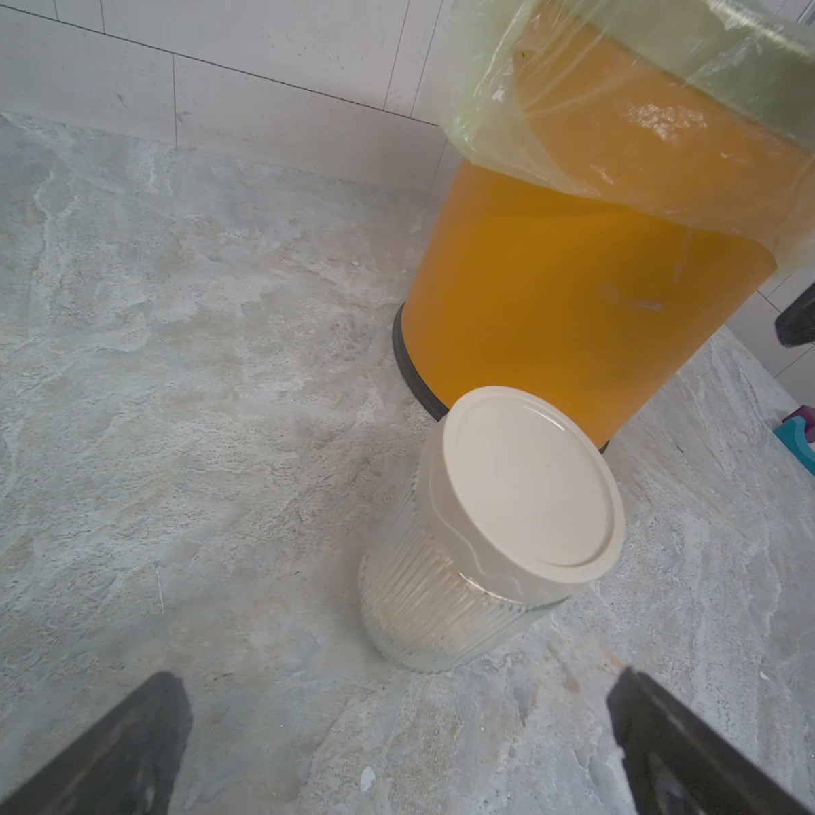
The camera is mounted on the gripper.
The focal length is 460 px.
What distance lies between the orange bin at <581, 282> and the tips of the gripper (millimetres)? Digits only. 250
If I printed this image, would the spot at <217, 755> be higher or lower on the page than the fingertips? lower
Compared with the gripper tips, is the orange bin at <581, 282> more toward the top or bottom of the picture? top
